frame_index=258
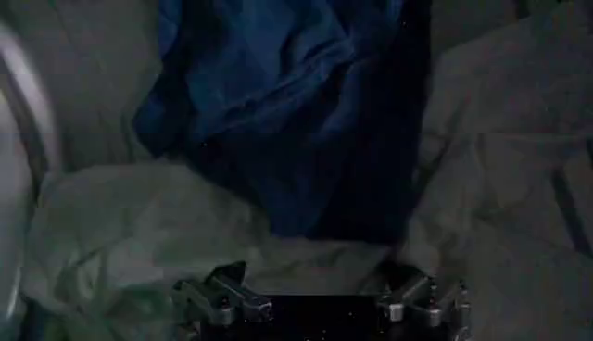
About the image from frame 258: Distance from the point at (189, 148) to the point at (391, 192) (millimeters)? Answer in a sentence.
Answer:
The point at (189, 148) lies at a distance from the point at (391, 192) of about 121 mm.
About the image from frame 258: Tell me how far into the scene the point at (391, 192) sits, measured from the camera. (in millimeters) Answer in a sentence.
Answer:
The point at (391, 192) sits 179 mm from the camera.
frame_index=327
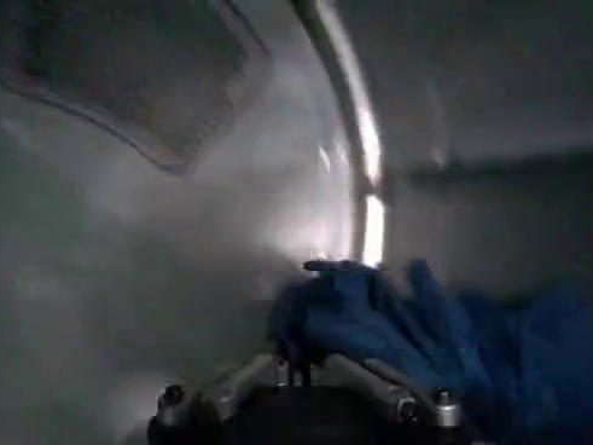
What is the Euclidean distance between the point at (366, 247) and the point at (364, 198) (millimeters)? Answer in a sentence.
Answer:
In the real scene, the point at (366, 247) and the point at (364, 198) are separated by 28 mm, point to point.
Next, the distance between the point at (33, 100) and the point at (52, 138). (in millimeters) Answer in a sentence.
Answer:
As the crow flies, the point at (33, 100) to the point at (52, 138) is 20 mm.
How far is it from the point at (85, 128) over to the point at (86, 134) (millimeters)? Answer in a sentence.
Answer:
The segment joining the point at (85, 128) and the point at (86, 134) has a length of 3 mm.
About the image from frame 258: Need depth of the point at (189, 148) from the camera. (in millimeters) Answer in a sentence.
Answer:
The point at (189, 148) has a depth from the camera of 179 mm.
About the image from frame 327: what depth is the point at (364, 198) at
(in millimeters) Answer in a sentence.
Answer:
The estimated depth of the point at (364, 198) from the camera is 239 mm.
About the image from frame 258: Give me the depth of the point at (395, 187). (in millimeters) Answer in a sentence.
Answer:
The distance between the camera and the point at (395, 187) comes out to 179 mm.
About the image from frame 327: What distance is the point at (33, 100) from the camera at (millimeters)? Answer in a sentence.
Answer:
Seen from the camera, the point at (33, 100) lies at a depth of 190 mm.
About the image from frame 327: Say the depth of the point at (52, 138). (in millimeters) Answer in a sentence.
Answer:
The z-distance from the camera to the point at (52, 138) is 195 mm.
